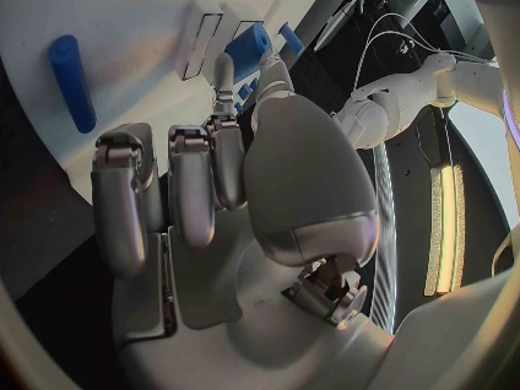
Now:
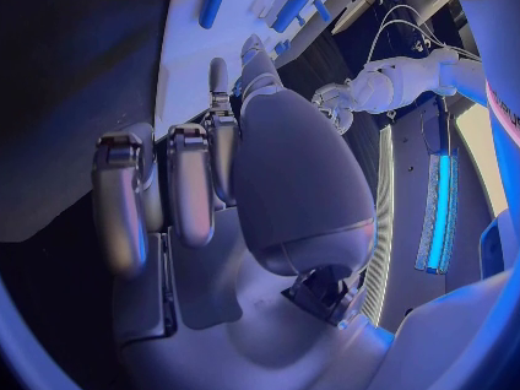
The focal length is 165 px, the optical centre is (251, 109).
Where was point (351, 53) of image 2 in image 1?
[335, 71]
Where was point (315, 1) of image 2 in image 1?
[282, 30]
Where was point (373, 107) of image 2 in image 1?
[366, 144]
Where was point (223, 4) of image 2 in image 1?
[115, 81]
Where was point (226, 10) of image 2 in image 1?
[126, 86]
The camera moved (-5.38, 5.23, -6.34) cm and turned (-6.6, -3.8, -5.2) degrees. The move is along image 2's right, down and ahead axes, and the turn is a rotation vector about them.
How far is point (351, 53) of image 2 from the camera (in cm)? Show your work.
Same point in image 1: (335, 71)
Lens distortion: too large to triangulate
Depth ~ 257.6 cm
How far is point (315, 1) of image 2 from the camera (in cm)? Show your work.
Same point in image 1: (282, 30)
Lens distortion: too large to triangulate
Depth ~ 28.5 cm
